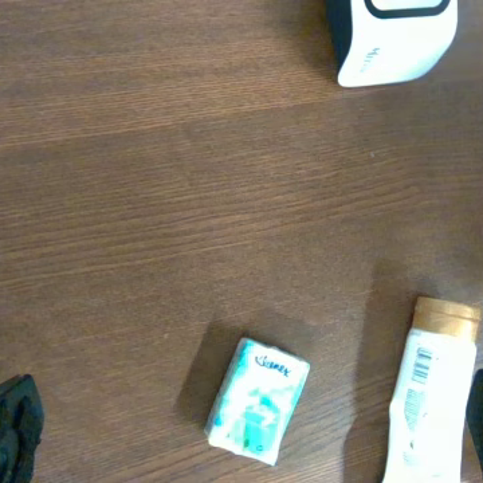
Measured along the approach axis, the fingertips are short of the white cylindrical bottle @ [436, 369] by 183 mm.
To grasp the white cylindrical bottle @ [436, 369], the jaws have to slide right.
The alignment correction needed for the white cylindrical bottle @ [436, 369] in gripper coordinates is 136 mm right and 159 mm down.
